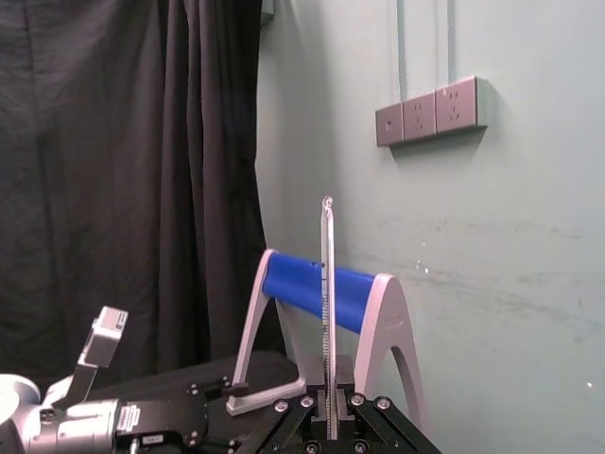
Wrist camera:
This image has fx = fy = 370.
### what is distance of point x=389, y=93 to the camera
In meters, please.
0.878 m.

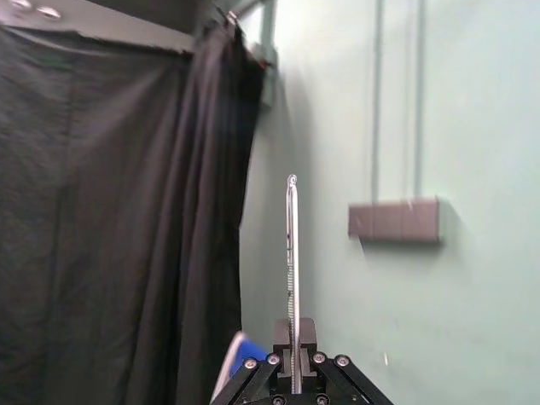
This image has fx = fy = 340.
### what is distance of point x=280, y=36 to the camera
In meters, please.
1.422 m.

